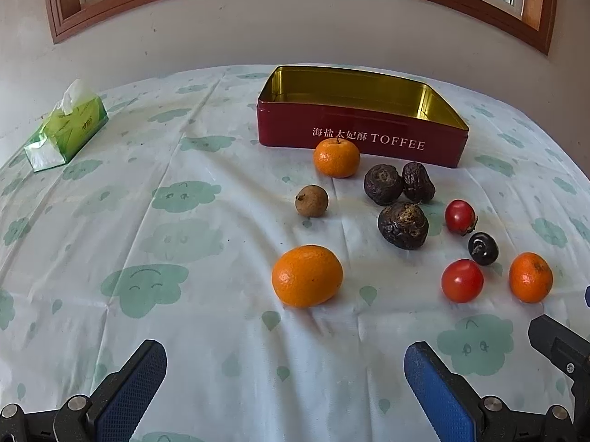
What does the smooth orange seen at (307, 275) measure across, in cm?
4 cm.
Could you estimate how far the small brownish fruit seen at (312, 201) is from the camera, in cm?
20 cm.
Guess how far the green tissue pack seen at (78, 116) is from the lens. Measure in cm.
30 cm.
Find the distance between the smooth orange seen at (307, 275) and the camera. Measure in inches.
6 in.
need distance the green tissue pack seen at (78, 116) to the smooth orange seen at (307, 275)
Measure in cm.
43 cm.
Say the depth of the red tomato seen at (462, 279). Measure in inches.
6 in.
